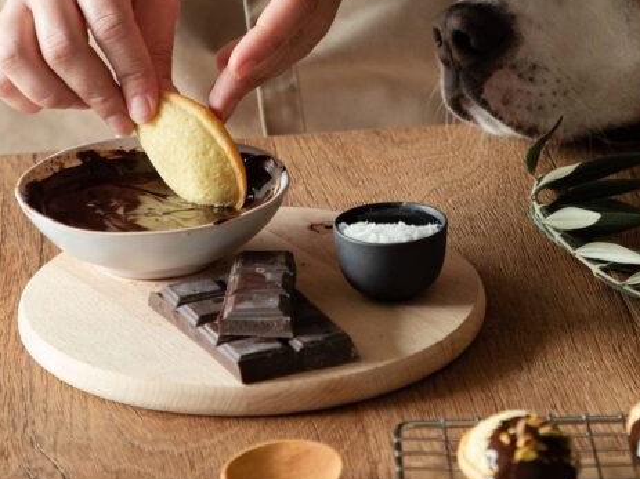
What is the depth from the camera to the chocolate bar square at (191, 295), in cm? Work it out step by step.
Edges: (159, 298), (224, 280)
Actual size across the line of sight ~ 4.6 cm
Apparent size = sqrt((224 - 159)**2 + (298 - 280)**2) = 67 px
Focal length ~ 1520 px
Depth = focal length * actual size / apparent size = 1520 * 4.6 / 67 = 104.4 cm
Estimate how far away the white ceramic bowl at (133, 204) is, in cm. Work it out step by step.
Edges: (14, 192), (280, 208)
Actual size across the line of sight ~ 19.0 cm
Apparent size = sqrt((280 - 14)**2 + (208 - 192)**2) = 266 px
Depth = focal length * actual size / apparent size = 1520 * 19.0 / 266 = 108.6 cm
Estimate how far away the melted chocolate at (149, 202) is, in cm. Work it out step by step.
Edges: (22, 189), (284, 189)
Actual size across the line of sight ~ 19.9 cm
Apparent size = 284 - 22 = 262 px
Depth = focal length * actual size / apparent size = 1520 * 19.9 / 262 = 115.5 cm
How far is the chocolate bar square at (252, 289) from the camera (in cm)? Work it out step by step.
Edges: (260, 250), (260, 339)
Actual size across the line of sight ~ 6.0 cm
Apparent size = 339 - 250 = 89 px
Depth = focal length * actual size / apparent size = 1520 * 6.0 / 89 = 102.5 cm
